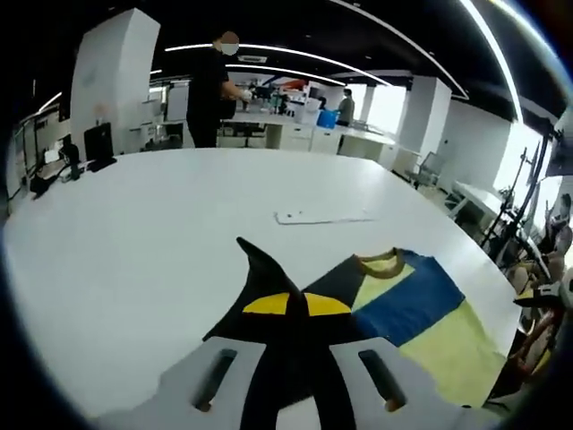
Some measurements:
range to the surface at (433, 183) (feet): 8.2
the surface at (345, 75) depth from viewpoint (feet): 18.1
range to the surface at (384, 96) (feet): 15.9
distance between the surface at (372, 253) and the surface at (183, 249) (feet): 1.2
